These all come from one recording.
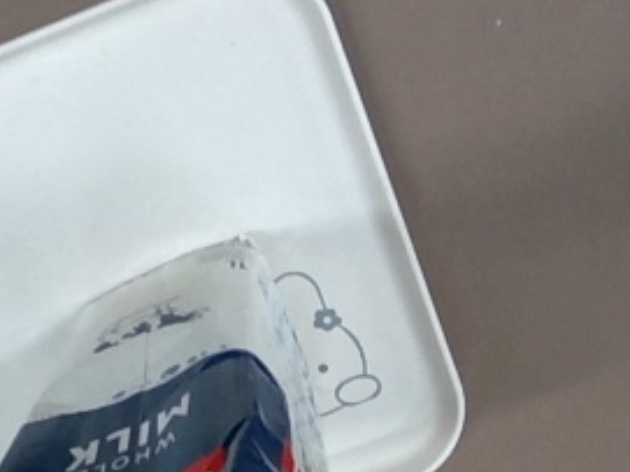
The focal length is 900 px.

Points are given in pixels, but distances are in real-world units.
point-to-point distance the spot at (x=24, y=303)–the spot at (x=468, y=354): 17.6 centimetres
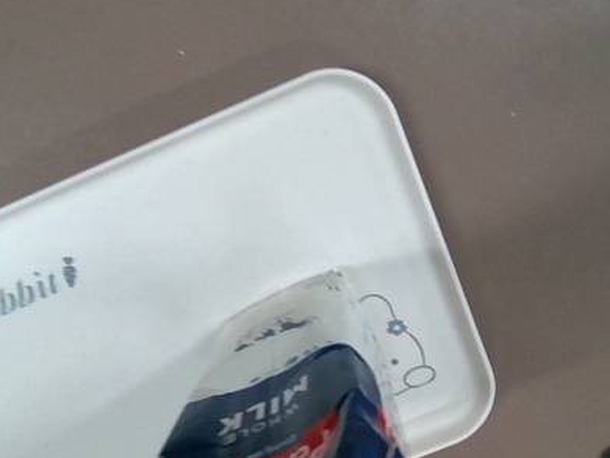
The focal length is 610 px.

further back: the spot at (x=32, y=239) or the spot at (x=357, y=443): the spot at (x=32, y=239)
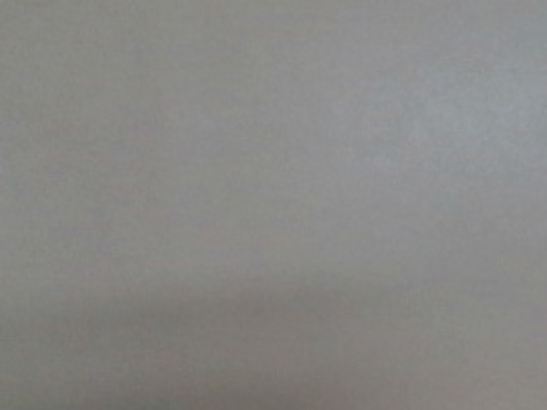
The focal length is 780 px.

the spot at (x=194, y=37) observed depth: 62.1 centimetres
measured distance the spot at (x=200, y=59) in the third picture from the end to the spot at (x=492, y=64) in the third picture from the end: 10.7 centimetres
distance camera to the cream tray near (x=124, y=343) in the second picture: 32.8 centimetres
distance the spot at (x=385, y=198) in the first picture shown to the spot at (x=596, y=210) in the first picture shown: 8.3 centimetres
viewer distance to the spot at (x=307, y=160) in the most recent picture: 61.3 centimetres
